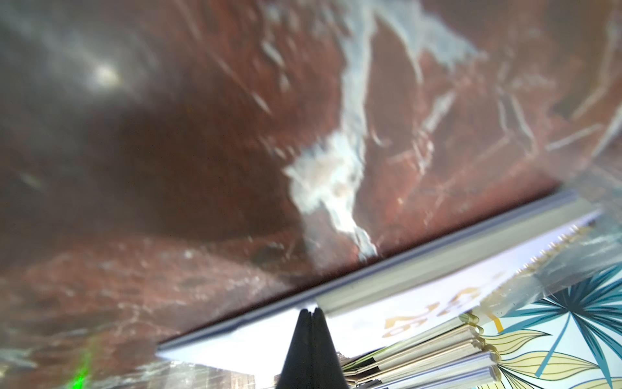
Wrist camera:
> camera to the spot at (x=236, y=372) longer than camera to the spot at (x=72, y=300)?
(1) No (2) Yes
(2) Yes
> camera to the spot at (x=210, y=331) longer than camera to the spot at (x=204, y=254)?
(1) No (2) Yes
(2) Yes
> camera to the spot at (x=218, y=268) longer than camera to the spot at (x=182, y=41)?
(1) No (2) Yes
(2) Yes
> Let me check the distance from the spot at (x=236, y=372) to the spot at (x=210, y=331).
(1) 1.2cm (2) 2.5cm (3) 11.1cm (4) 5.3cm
(3) 11.1cm
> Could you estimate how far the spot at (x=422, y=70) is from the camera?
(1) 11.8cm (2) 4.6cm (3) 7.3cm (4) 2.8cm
(2) 4.6cm
